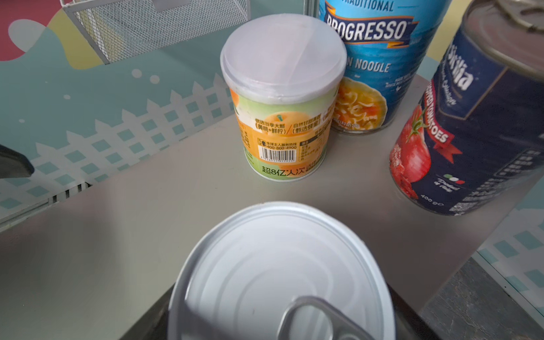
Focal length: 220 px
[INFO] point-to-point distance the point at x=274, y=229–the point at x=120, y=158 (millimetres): 698
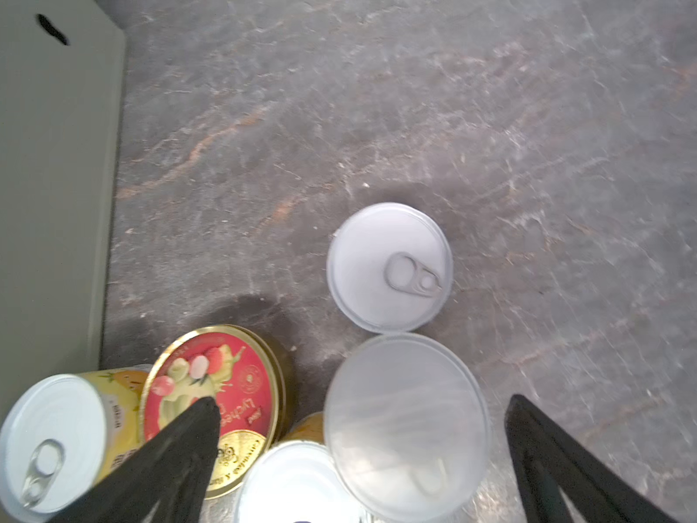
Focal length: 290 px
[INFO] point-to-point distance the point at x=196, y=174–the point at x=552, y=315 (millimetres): 327
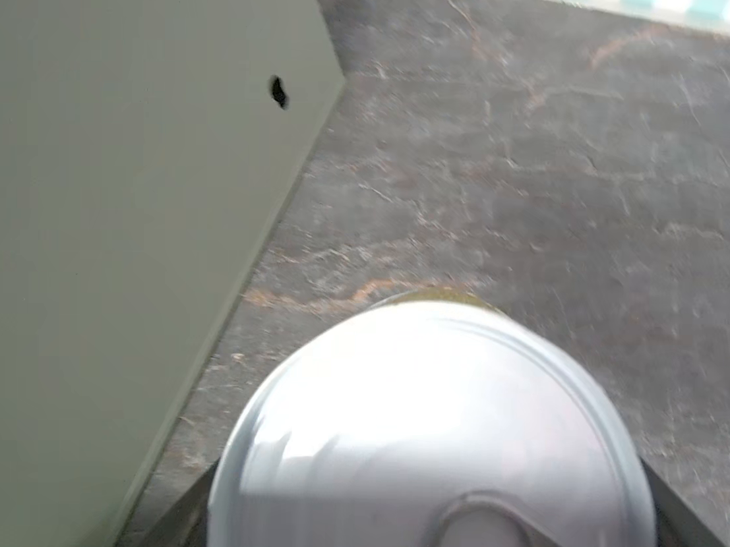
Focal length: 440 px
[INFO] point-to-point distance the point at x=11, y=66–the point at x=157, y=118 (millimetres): 65
